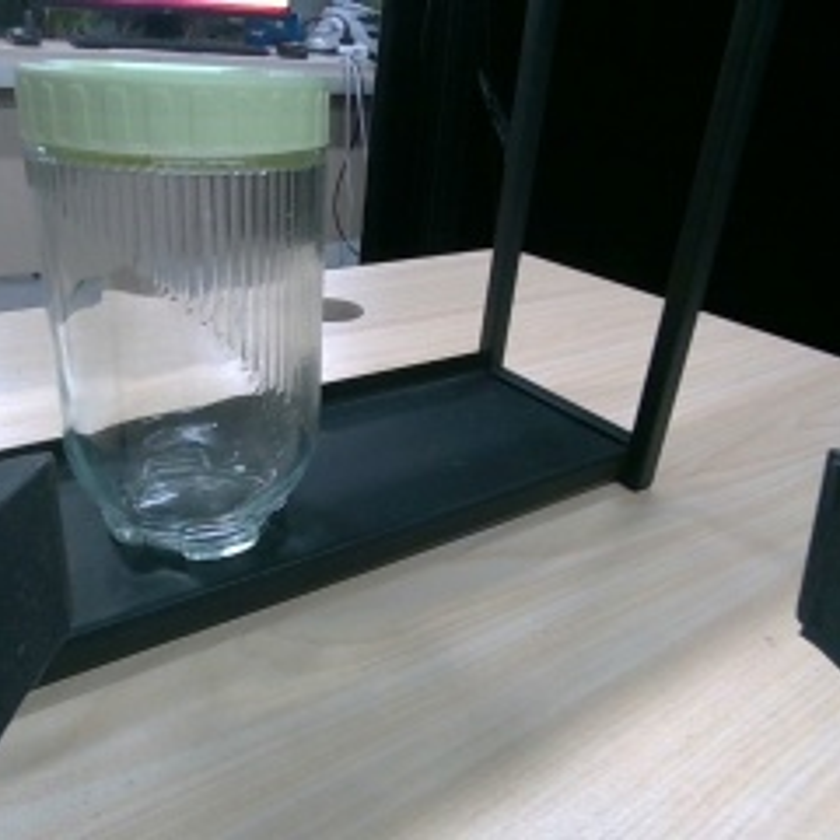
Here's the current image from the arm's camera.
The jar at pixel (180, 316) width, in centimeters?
7.3 centimeters
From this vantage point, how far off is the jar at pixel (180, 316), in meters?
0.189 meters
